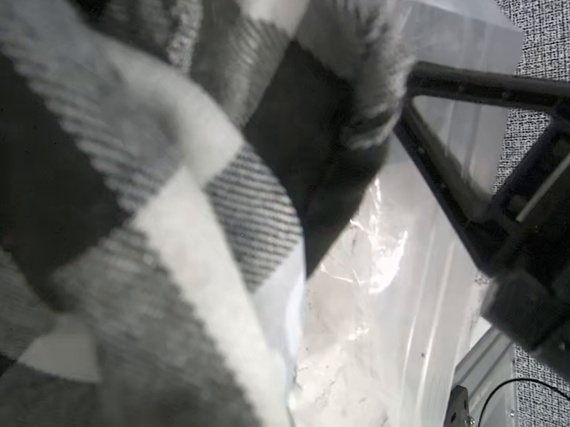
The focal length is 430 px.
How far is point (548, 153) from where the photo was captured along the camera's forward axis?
0.136m

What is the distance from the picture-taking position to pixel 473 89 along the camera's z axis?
0.486 feet

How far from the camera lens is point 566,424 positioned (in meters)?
0.670

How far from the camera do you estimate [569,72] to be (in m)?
0.578

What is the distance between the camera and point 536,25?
58.6cm
